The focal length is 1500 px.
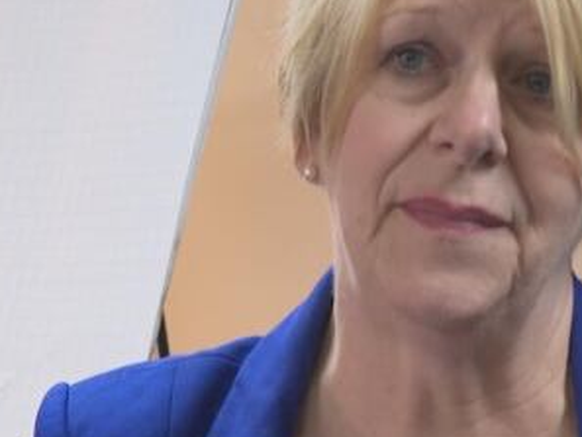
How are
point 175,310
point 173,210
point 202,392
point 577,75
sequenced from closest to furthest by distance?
1. point 577,75
2. point 202,392
3. point 173,210
4. point 175,310

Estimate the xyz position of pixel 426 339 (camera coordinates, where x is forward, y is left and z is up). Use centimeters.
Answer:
(101, -9, -8)

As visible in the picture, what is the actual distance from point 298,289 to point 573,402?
1613 mm

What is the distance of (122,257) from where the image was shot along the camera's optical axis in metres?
2.00

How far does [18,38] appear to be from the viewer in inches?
87.1

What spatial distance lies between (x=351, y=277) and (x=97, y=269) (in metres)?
1.03

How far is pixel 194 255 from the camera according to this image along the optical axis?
2934 millimetres

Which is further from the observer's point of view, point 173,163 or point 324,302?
point 173,163

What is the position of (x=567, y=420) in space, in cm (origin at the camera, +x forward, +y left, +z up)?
(105, -19, -14)

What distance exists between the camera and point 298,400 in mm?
1079

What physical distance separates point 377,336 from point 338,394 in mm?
63

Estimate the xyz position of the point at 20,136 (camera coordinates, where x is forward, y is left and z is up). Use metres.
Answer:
(2.14, 0.38, 0.12)

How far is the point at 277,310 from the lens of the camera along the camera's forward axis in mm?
2707

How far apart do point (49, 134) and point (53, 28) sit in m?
0.17

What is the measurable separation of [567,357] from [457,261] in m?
0.17

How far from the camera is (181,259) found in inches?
117

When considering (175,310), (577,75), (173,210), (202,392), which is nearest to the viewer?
(577,75)

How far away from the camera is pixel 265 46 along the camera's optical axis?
8.96ft

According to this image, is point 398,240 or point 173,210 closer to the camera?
point 398,240

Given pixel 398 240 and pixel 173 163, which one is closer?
pixel 398 240

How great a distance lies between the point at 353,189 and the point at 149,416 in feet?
0.77

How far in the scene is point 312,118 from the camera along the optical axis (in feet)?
3.37

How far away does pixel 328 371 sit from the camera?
110cm
